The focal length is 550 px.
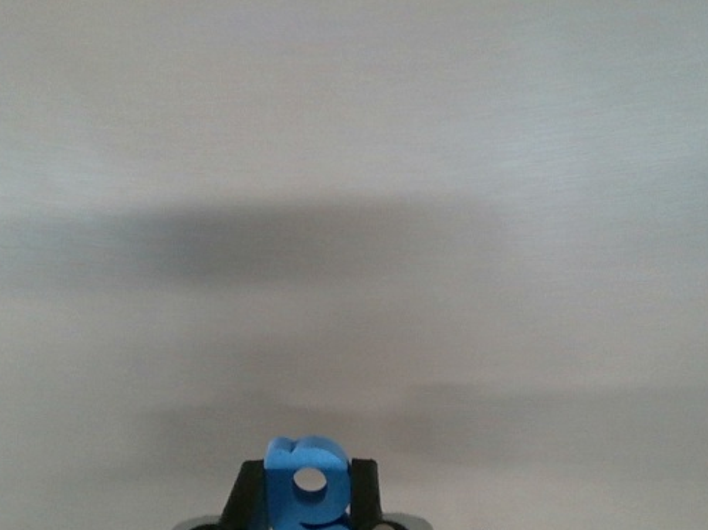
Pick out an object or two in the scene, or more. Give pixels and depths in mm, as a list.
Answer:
- blue letter (311, 513): 139 mm

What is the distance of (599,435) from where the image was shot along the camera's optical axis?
0.204 metres

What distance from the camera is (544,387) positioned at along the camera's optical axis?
0.668 ft

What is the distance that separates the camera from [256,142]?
20.2 centimetres

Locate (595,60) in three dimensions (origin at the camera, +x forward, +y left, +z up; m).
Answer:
(0.190, -0.082, 0.070)

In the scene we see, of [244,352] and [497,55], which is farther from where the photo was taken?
[244,352]

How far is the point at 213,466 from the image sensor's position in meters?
0.219

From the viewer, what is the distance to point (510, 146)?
195 mm

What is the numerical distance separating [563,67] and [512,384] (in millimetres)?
114

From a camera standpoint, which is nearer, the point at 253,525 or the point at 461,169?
the point at 253,525

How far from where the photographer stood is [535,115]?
0.636 feet

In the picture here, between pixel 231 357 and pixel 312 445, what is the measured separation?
0.083 meters

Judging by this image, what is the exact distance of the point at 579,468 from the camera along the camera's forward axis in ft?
0.676

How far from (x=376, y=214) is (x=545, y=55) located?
0.079m

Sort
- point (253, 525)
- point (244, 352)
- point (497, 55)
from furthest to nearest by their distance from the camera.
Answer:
point (244, 352) → point (497, 55) → point (253, 525)

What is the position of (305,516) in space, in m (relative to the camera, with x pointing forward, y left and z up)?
(0.139, 0.013, -0.065)

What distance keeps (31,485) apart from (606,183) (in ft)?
0.851

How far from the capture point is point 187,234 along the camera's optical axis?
20.8cm
